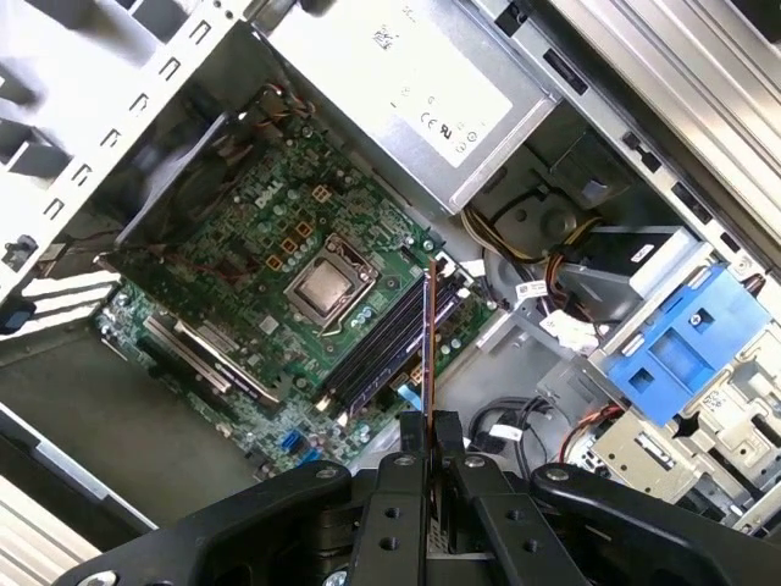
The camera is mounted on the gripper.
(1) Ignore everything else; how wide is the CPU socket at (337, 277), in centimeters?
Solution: roughly 6.7 centimeters
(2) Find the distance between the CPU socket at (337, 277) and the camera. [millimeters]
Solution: Around 392 millimeters.
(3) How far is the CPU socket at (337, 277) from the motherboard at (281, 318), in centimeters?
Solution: Looks like 5.9 centimeters.
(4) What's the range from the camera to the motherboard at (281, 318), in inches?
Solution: Approximately 15.8 inches.
